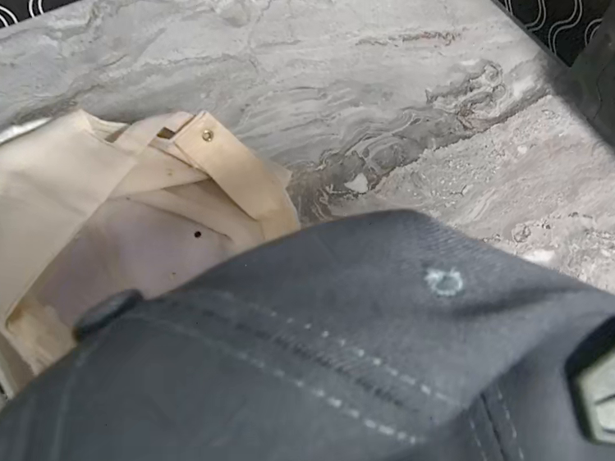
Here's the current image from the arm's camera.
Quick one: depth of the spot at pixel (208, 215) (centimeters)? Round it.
43 centimetres
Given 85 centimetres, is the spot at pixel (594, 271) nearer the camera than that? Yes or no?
Yes
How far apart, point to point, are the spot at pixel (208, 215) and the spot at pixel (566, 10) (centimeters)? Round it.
48 centimetres
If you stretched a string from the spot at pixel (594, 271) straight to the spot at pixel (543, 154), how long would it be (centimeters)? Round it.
13 centimetres
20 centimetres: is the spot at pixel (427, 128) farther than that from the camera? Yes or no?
Yes
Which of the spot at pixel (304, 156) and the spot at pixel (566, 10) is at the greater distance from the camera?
The spot at pixel (566, 10)
